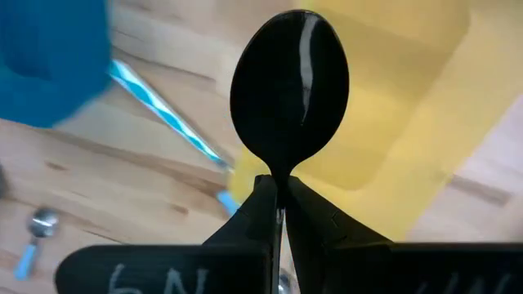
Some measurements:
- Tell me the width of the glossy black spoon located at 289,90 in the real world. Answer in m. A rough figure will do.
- 0.05m.
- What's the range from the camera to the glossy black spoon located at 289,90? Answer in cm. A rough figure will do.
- 9cm.
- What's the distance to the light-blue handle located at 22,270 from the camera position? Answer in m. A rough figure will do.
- 0.37m.
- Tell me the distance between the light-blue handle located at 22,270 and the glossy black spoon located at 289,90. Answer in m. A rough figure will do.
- 0.49m.
